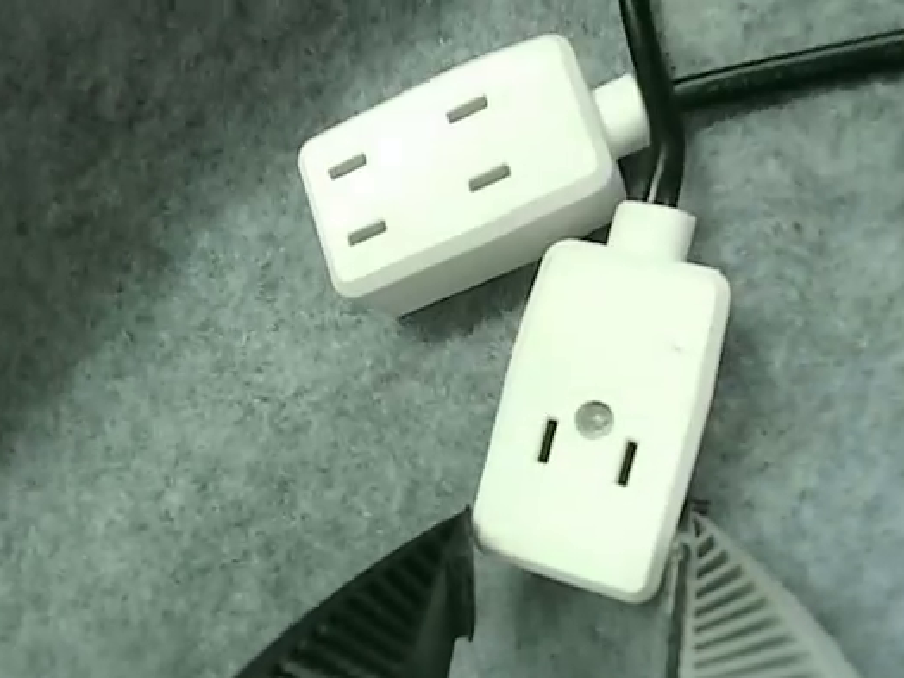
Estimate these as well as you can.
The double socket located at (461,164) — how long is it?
~5.3 cm
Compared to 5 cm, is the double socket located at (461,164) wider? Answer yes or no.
No
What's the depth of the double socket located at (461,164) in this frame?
~11.6 cm
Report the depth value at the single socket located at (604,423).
~11.1 cm
